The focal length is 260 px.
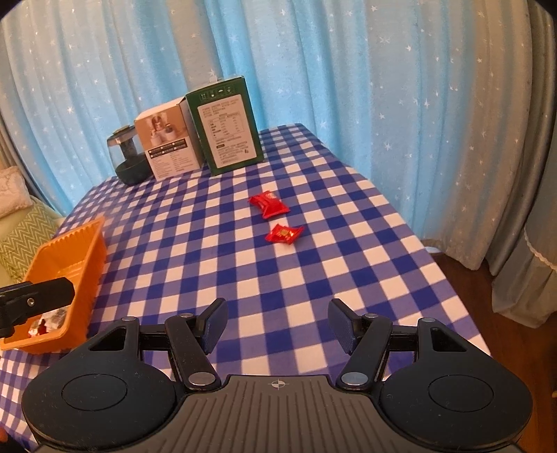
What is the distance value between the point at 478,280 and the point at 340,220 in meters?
1.164

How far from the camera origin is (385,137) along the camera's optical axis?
79.5cm

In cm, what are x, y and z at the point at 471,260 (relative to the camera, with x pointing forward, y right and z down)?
(105.8, 98.6, 9.7)

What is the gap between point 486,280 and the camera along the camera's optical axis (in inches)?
40.11

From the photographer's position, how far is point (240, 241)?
0.395 metres

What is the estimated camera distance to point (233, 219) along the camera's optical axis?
44.2 centimetres

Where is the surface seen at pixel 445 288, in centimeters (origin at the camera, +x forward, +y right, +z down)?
(25.8, 19.7, 5.4)

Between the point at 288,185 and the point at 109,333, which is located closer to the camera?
the point at 109,333

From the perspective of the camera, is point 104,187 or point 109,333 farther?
point 104,187

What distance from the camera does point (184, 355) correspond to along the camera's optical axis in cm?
6.7

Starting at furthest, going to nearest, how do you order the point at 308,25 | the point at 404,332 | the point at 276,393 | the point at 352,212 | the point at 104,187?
the point at 104,187 > the point at 308,25 > the point at 352,212 > the point at 404,332 > the point at 276,393

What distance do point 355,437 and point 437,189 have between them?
114.1 cm

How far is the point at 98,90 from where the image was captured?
734 millimetres

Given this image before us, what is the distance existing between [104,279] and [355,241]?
0.423 metres

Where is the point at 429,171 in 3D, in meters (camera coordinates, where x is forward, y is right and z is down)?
(0.862, 0.585, -0.272)

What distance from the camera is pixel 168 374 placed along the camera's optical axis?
23.5cm

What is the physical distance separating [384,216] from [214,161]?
38.6 centimetres

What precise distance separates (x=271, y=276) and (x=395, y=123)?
730mm

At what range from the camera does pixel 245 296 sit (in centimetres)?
31.5

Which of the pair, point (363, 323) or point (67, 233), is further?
point (67, 233)

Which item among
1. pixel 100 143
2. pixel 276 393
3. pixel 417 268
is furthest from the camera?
pixel 100 143

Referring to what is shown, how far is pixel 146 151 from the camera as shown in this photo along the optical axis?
0.594 m

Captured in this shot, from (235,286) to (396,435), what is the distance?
11.95 inches
